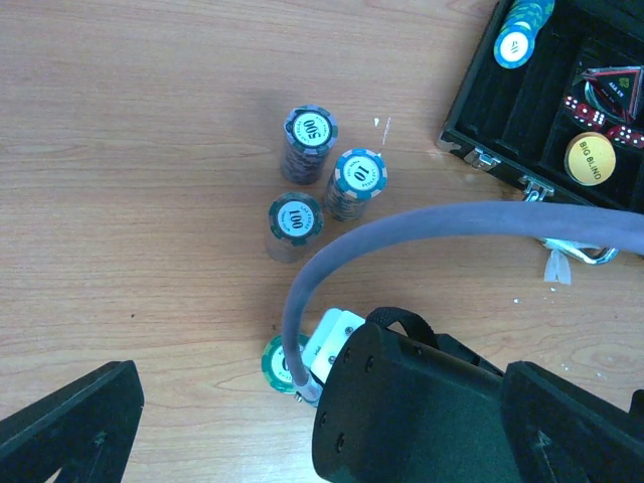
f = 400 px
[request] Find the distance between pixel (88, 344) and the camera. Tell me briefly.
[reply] That's 30.7 cm.
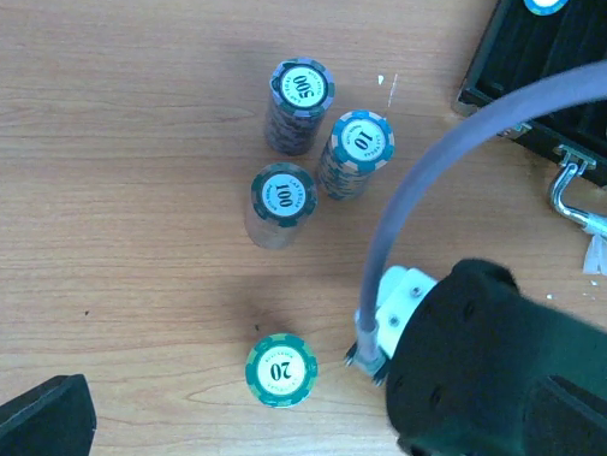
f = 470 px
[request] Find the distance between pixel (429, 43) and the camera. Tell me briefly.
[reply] That's 39.0 cm.
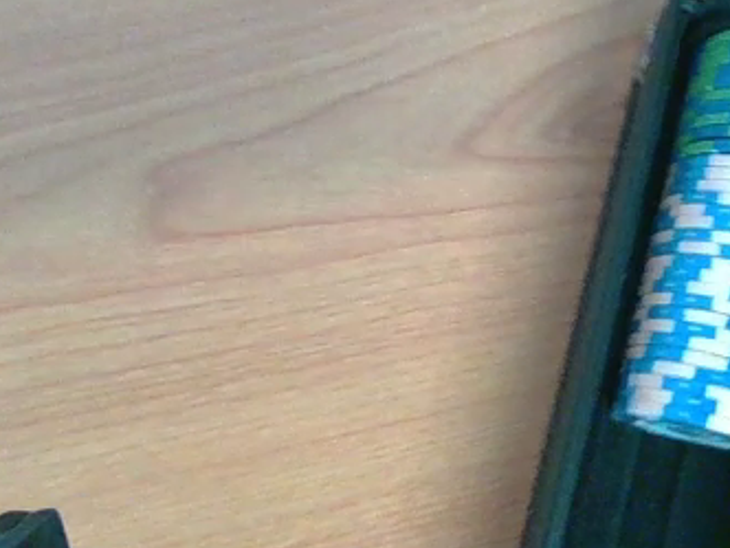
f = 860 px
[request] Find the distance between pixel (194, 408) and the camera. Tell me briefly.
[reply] That's 23.4 cm.
